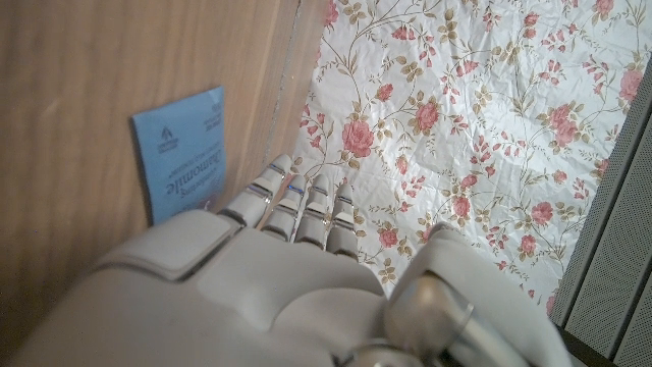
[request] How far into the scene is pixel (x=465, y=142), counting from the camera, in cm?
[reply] 57.0
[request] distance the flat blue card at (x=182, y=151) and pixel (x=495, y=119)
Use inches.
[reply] 27.1
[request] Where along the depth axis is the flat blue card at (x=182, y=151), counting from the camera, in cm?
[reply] 10.8
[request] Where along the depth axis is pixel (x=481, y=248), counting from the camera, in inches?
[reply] 24.2
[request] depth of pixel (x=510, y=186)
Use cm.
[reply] 59.3
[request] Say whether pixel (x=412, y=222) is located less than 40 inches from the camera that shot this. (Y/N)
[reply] Y
